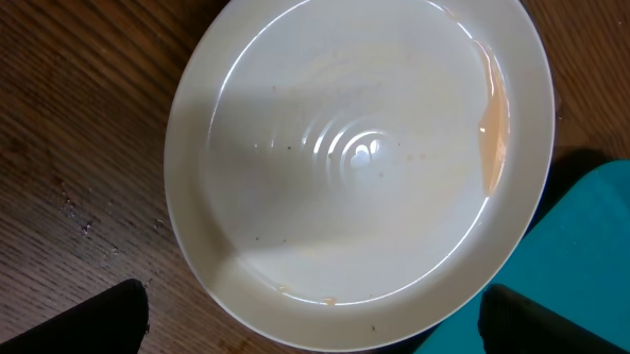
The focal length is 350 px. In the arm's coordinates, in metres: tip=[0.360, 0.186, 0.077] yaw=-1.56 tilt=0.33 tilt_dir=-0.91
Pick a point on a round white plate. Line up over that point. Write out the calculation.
Round white plate: at (362, 104)
Going straight down, the gripper lands at: (270, 205)
Gap right in the image ≈ 0.046 m
Gap up in the image ≈ 0.048 m
Image right, in the arm's axes = (cos(yaw), sin(yaw)) = (cos(-1.56), sin(-1.56)) = (0.011, -1.000)
Image up, in the arm's axes = (-sin(yaw), cos(yaw)) = (1.000, 0.011)
Move = gap right × image right + gap up × image up = 0.046 × (0.011, -1.000) + 0.048 × (1.000, 0.011) = (0.049, -0.045) m
New position = tip + move = (0.360, 0.186) + (0.049, -0.045) = (0.409, 0.141) m
Distance to move = √(0.049² + (-0.045)²) = 0.067 m
Already lined up (within 0.02 m)? 0.067 ≥ 0.02, so no
